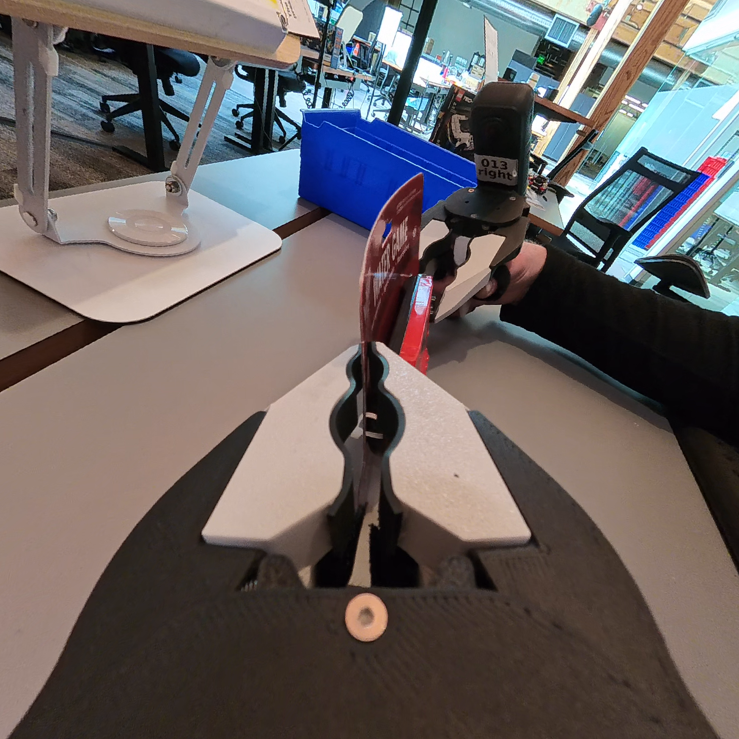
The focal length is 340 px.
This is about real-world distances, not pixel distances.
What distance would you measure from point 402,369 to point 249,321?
0.212 metres

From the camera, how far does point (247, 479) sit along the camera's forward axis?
0.242 ft

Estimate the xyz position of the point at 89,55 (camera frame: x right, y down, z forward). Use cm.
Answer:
(-261.8, -292.7, 327.9)

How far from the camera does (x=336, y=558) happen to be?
17.8 cm

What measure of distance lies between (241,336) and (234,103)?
4.634 meters

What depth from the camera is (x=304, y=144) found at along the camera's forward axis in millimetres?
464

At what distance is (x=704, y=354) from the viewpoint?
1.168ft

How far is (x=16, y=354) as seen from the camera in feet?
0.662

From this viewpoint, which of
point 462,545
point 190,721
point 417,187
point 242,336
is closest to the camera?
point 190,721

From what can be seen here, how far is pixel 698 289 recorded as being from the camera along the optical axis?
575 millimetres

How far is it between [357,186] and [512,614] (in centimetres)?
51.5

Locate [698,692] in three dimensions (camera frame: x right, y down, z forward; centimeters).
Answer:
(18.8, 18.5, 18.9)

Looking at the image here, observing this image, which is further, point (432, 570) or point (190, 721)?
point (432, 570)

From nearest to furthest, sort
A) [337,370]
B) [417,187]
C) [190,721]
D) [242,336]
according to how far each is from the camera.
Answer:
[190,721] < [337,370] < [417,187] < [242,336]

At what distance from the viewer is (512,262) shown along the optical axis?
0.355 metres

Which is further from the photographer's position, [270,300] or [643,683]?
[270,300]

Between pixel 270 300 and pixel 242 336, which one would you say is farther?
pixel 270 300

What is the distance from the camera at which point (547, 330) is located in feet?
1.358

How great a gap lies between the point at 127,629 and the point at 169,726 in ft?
0.058

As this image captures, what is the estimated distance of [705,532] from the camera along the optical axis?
0.285m

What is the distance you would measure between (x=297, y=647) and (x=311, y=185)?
1.800 feet

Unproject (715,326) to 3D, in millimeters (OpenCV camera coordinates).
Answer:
(360, -44, 358)

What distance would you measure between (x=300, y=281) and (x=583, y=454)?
31.8cm
